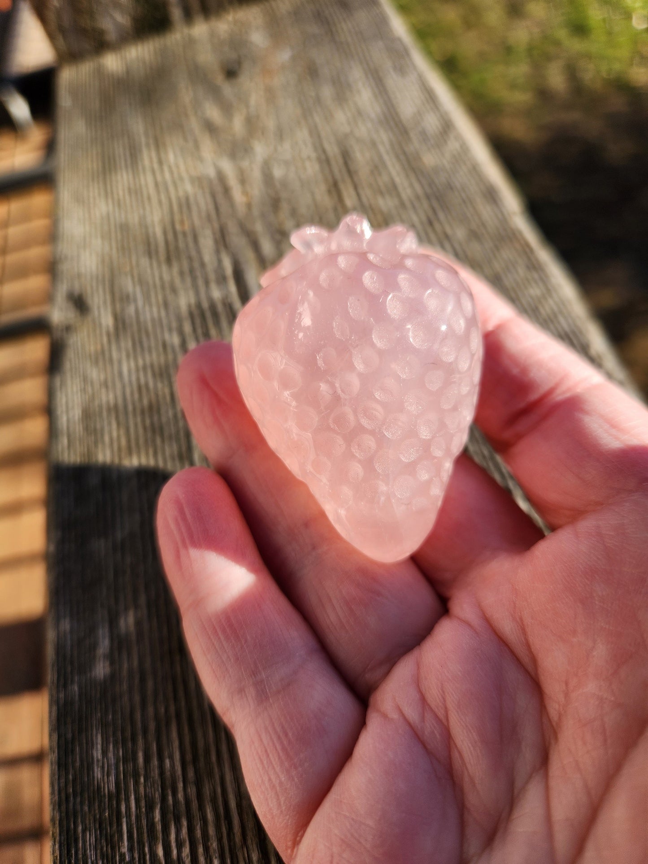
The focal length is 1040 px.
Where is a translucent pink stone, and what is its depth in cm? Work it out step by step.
Location: (362, 377)
Edges: (344, 219), (393, 558)
Size in the image = sqrt((393 - 344)**2 + (558 - 219)**2) = 343 px
Physical size ~ 6.0 cm
Depth = focal length * physical size / size in the image = 1040 * 6.0 / 343 = 18.2 cm
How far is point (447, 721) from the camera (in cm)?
16.9
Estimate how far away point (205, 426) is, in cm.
20.0
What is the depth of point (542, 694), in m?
0.169
